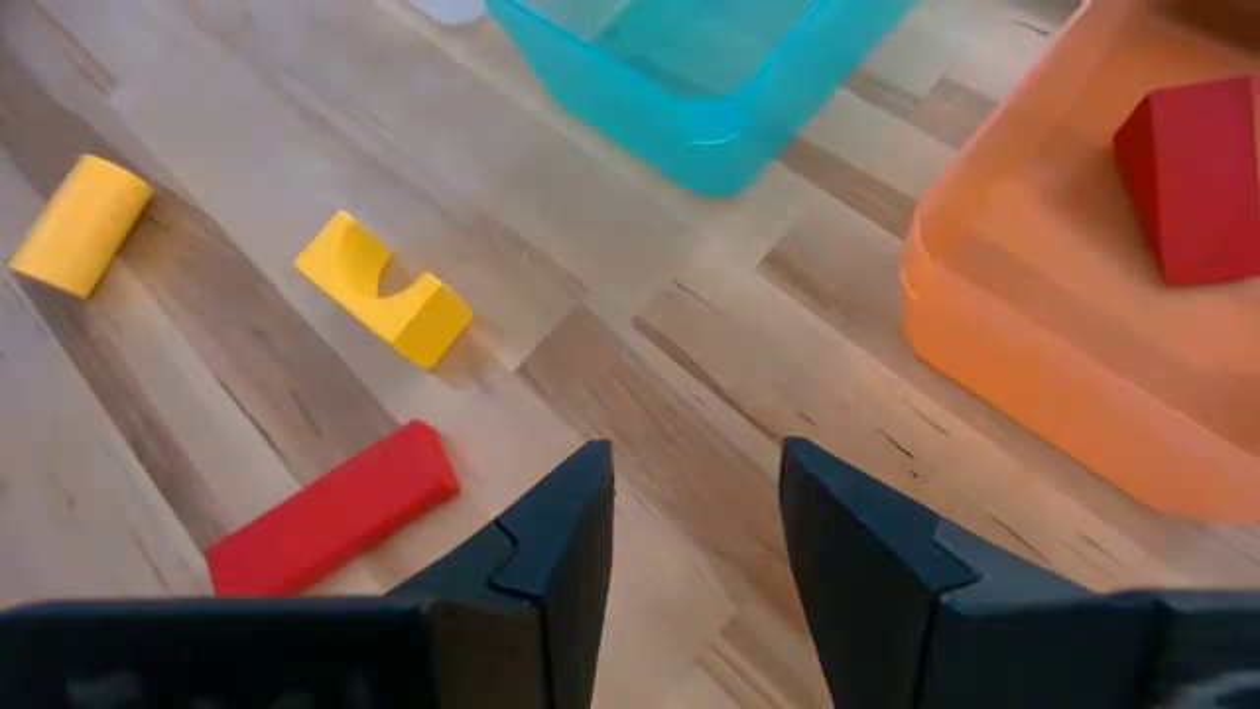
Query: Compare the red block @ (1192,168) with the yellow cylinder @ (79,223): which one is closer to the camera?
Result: the red block
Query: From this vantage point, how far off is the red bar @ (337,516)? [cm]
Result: approx. 22.6 cm
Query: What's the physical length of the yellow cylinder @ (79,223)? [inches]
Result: approx. 2.4 in
